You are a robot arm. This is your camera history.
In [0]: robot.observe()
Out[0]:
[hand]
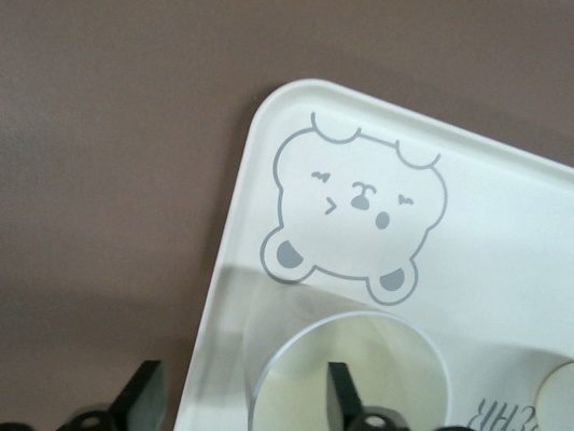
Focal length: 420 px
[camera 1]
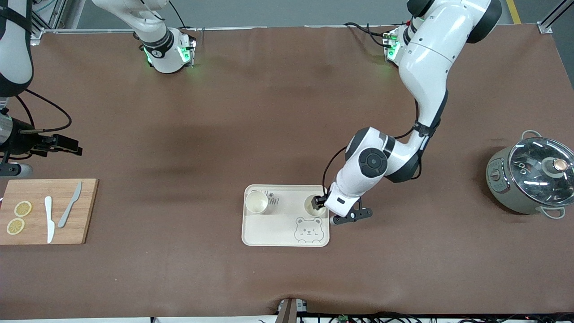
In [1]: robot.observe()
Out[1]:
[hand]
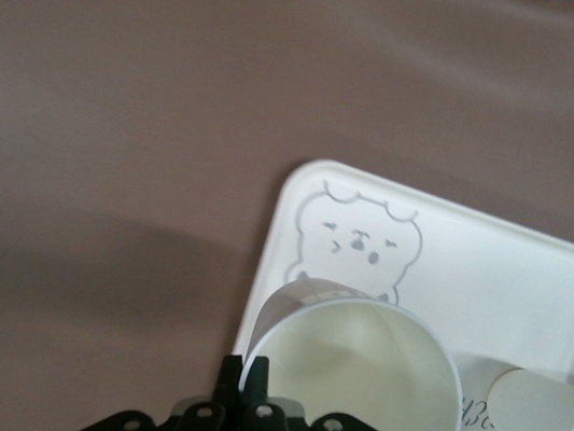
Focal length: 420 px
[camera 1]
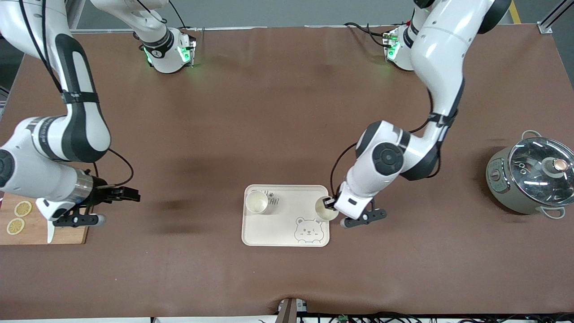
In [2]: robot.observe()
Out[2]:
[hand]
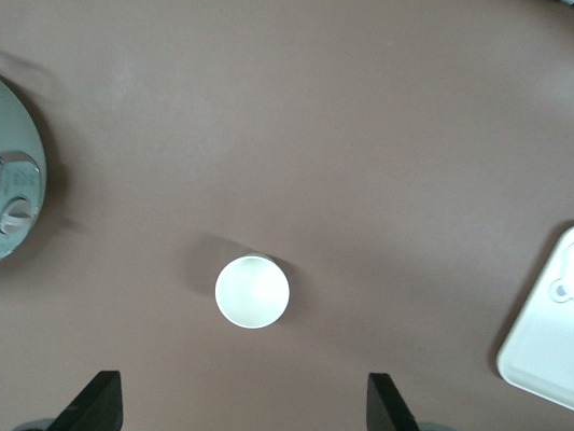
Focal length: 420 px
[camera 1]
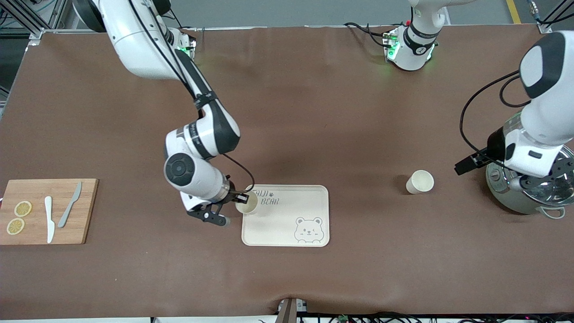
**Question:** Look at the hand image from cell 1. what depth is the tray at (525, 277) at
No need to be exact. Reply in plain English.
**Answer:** Roughly 34 centimeters.

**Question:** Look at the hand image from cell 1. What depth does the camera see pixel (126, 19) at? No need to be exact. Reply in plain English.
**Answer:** Its depth is about 27 centimeters.

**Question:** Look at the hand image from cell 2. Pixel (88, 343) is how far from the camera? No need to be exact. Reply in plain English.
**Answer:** The depth is 51 centimeters.

